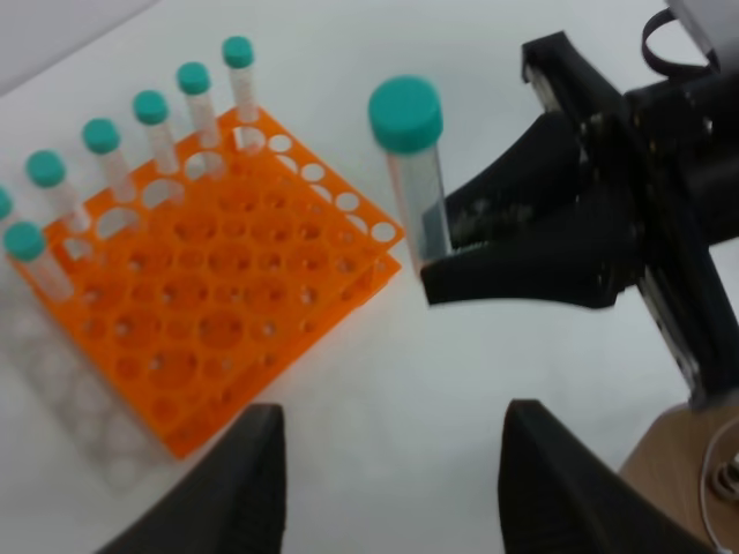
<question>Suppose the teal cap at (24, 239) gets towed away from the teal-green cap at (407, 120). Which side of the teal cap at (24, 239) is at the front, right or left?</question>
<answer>Left</answer>
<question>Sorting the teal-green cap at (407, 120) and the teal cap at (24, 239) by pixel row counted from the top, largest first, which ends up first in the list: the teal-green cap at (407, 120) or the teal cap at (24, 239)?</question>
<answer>The teal cap</answer>
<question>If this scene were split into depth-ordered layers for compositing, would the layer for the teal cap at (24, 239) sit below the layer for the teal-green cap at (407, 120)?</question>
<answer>Yes</answer>
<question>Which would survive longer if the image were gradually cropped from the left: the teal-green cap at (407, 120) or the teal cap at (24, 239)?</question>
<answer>The teal-green cap</answer>
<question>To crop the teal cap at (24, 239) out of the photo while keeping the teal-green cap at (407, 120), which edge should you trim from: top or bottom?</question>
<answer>Bottom</answer>
